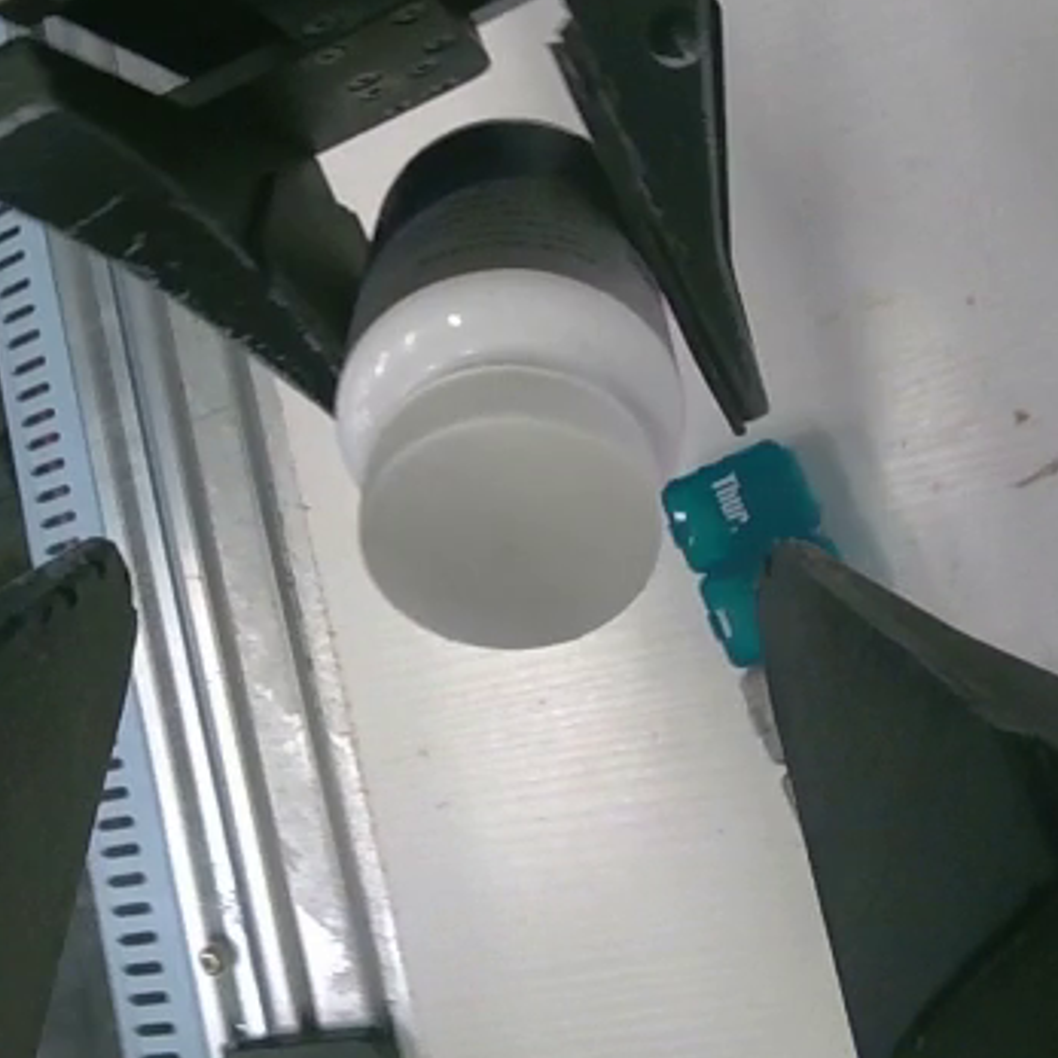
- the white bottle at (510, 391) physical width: 4.8cm.
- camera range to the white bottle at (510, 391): 14.9cm.
